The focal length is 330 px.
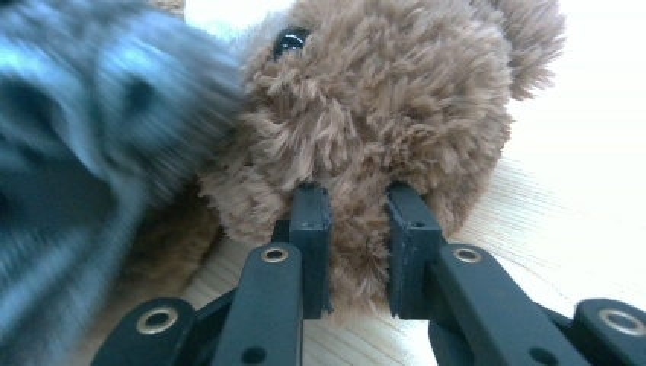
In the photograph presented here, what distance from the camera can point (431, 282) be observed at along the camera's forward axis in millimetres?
73

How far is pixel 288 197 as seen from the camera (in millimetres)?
92

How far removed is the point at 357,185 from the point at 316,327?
8.3 centimetres

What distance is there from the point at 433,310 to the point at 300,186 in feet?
0.145

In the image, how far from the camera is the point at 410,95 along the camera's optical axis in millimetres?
86

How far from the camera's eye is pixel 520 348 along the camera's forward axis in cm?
4.7

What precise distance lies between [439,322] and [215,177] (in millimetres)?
71

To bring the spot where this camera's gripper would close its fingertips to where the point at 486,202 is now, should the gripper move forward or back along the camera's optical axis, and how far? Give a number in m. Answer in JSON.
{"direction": "forward", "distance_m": 0.051}

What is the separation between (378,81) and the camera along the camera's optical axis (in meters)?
0.085

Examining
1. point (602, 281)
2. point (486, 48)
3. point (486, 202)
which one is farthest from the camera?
point (486, 202)

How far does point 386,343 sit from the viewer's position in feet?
0.437

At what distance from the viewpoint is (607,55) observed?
210mm

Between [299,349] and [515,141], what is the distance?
17.9cm

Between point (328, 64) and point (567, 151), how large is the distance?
153 millimetres

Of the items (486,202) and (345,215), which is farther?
(486,202)

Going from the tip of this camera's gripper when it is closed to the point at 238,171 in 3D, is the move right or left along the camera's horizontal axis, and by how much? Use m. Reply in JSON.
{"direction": "left", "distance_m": 0.033}

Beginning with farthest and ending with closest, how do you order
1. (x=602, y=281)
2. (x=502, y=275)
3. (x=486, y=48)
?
(x=602, y=281)
(x=486, y=48)
(x=502, y=275)

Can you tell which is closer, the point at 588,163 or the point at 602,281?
the point at 602,281

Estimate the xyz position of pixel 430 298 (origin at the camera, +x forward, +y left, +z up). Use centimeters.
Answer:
(7.4, -2.4, -2.6)

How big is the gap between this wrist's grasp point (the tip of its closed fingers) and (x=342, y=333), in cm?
6.3

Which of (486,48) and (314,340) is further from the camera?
(314,340)

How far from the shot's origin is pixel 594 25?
0.759 ft

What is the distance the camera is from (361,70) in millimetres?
86

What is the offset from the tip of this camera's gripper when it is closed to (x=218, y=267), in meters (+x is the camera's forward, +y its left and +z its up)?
(0.062, 0.064, -0.038)

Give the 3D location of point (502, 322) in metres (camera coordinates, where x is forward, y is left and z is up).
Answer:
(0.051, -0.028, -0.022)

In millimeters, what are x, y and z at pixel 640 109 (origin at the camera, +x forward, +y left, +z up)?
(178, -172, 40)
